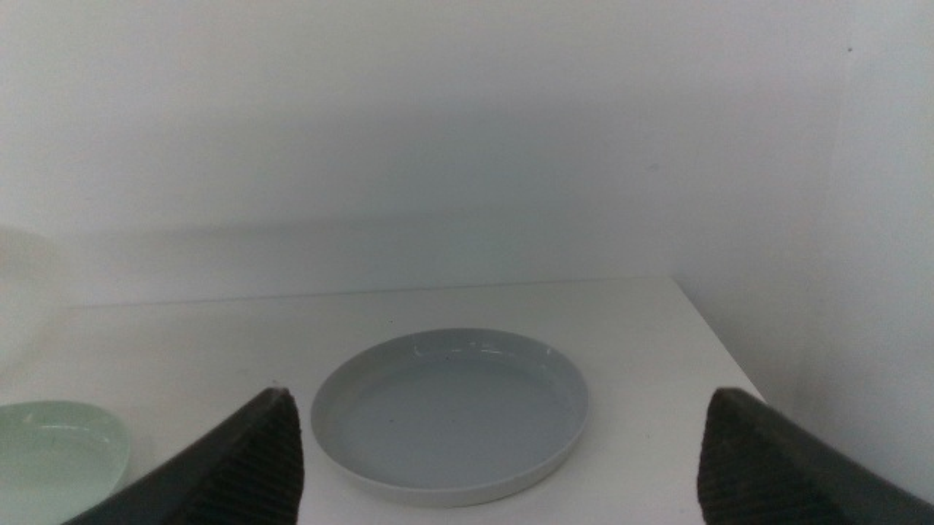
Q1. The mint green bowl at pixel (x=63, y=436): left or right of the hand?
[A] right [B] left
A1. B

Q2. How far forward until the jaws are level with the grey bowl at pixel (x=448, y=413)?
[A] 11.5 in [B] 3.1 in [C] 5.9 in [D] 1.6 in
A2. A

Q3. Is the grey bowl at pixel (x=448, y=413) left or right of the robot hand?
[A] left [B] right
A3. A

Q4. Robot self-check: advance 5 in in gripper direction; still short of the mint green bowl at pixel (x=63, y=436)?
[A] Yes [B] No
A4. A

